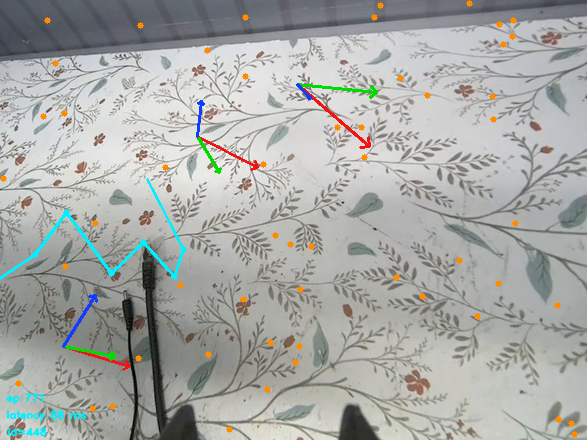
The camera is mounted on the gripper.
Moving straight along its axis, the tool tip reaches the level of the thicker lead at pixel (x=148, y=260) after 22.0 cm.
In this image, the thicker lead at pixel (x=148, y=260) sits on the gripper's left.
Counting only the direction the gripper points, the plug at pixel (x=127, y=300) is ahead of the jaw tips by 20.1 cm.
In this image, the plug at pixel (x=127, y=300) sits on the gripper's left.
